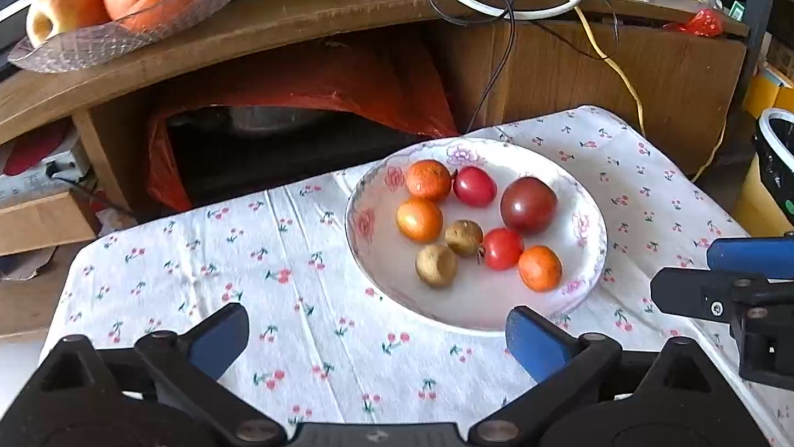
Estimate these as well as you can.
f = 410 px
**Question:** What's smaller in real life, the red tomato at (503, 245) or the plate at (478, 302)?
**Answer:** the red tomato

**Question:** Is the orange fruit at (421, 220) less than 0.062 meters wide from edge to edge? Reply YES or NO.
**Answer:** YES

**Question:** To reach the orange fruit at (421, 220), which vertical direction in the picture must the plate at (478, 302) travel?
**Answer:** up

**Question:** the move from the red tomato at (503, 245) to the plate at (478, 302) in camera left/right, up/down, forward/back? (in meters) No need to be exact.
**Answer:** left: 0.02 meters, then down: 0.04 meters, then back: 0.00 meters

